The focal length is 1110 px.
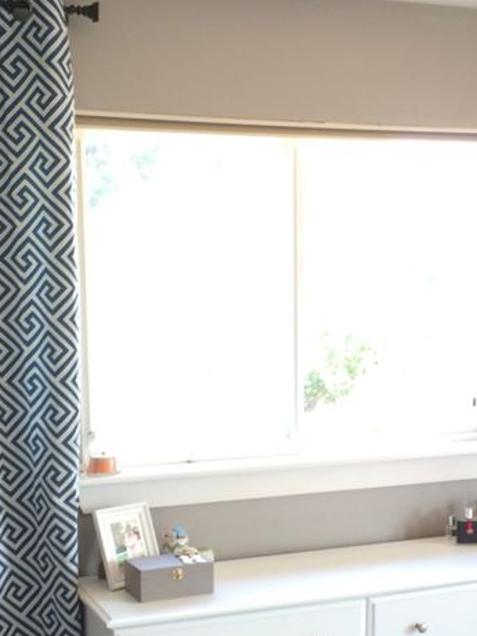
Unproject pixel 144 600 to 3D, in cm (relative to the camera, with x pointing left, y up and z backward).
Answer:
(25, -73, -284)

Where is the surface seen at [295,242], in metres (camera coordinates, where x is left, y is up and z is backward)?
(-0.17, 0.22, -3.39)

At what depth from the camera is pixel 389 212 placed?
3533 millimetres

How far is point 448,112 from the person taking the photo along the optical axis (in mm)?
3457

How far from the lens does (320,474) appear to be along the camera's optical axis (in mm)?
3331

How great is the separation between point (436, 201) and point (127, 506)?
1404mm

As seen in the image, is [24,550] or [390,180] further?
[390,180]

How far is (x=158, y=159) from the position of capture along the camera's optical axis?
326 cm

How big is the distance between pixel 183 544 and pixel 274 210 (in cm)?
104

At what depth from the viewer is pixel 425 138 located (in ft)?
11.3

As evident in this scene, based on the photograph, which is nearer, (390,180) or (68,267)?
(68,267)

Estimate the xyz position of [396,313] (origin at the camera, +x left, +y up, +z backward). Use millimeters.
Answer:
(-505, 14, -3565)

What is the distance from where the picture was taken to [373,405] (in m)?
3.55

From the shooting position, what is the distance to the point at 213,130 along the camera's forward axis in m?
3.19

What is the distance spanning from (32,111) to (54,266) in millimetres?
389

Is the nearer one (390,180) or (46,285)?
(46,285)

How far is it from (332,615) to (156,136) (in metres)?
1.44

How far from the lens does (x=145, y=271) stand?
3.25 metres

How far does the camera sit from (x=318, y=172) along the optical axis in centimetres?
343

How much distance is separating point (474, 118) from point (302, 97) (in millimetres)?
578

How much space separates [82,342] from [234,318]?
1.58 ft
